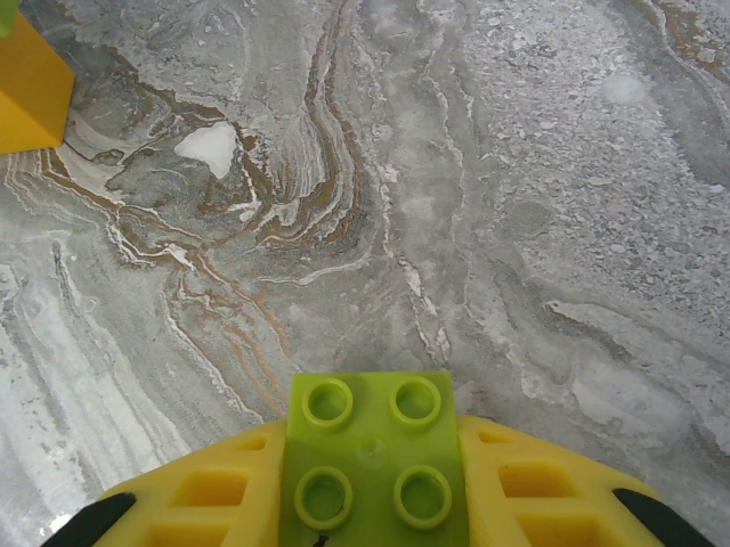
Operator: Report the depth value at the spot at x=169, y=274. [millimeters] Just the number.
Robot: 123
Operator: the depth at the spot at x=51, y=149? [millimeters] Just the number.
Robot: 145
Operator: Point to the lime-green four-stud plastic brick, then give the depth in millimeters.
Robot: x=372, y=417, 81 millimeters
